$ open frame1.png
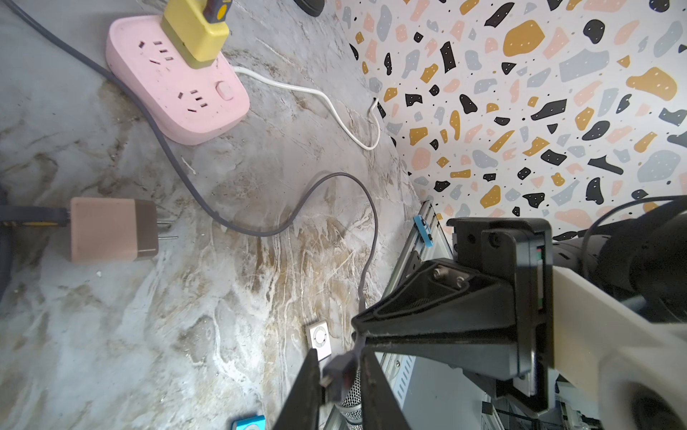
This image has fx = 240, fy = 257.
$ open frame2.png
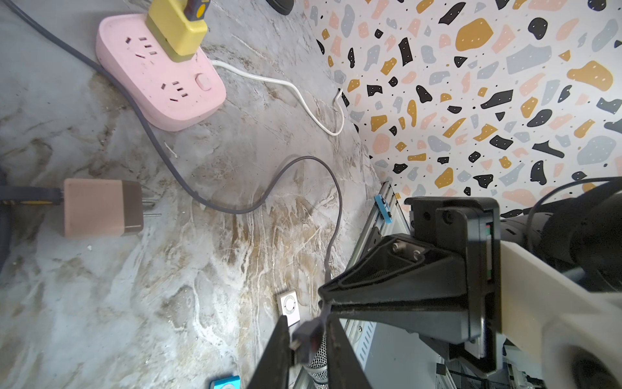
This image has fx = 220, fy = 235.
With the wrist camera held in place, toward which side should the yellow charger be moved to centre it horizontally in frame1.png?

Right

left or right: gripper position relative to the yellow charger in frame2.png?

Right

